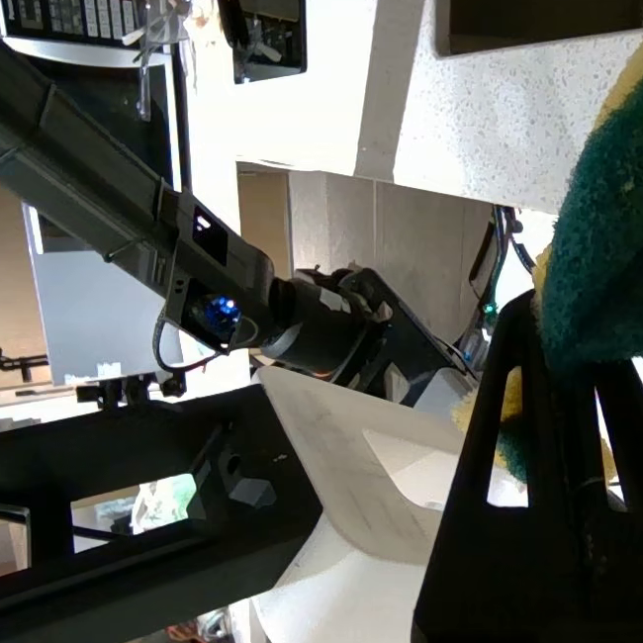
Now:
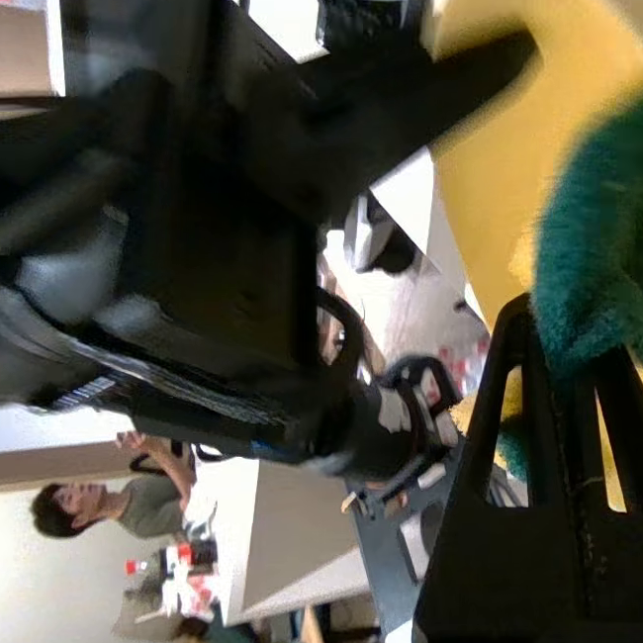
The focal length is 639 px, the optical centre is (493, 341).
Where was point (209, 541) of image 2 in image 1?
[226, 637]
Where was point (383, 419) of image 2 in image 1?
[323, 300]
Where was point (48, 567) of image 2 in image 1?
out of view
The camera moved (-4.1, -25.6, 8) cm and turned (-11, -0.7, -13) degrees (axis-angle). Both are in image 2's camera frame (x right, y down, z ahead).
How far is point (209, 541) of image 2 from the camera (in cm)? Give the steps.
In image 1: (226, 637)
Lens distortion: small
Corrected for the turn = (226, 637) rotated by (11, 0.7, 13) degrees = (207, 438)
Parallax in y = 438 - 541 = -103 px
Pixels from centre = 438 - 341 = 97 px
Depth = (focal length · move down - pixels from centre · move ahead) / parallax = (639 · (-25.6) - 97 · 8) / (-103) = (-16358.4 - 776) / (-103) = -17134.4 / (-103) = 166.4 cm
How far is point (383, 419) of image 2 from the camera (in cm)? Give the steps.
In image 1: (323, 300)
Lens distortion: small
Corrected for the turn = (323, 300) rotated by (11, 0.7, 13) degrees = (353, 137)
Parallax in y = 137 - 419 = -282 px
Pixels from centre = 137 - 341 = -204 px
Depth = (focal length · move down - pixels from centre · move ahead) / parallax = (639 · (-25.6) - (-204) · 8) / (-282) = (-16358.4 - (-1632)) / (-282) = -14726.4 / (-282) = 52.2 cm
